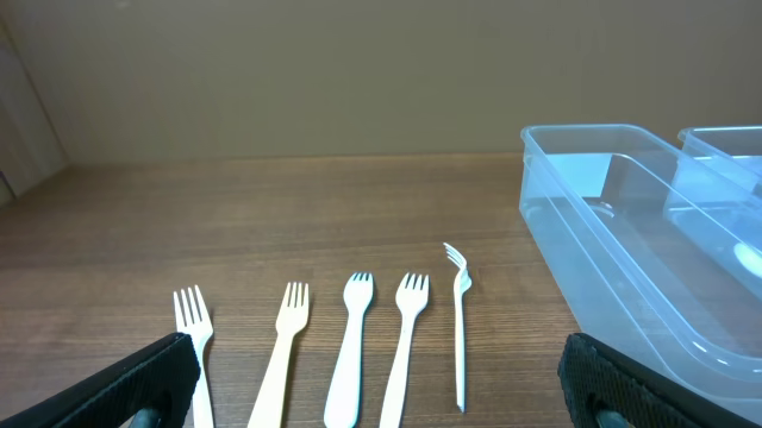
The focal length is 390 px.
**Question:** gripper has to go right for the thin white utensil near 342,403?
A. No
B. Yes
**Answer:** A

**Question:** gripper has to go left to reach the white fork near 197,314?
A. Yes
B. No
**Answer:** A

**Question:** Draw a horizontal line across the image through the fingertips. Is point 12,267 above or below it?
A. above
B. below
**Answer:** A

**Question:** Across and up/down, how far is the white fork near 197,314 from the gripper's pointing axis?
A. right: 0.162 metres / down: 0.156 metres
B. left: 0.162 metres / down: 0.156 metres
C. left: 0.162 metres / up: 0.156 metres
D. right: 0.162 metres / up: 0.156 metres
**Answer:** B

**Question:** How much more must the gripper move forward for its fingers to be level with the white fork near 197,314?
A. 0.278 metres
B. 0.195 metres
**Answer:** B

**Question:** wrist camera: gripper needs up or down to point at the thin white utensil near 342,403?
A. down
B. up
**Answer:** A

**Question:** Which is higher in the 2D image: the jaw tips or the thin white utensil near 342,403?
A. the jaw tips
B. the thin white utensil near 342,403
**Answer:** A

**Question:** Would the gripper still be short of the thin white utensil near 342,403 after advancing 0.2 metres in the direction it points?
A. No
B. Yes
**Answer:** A

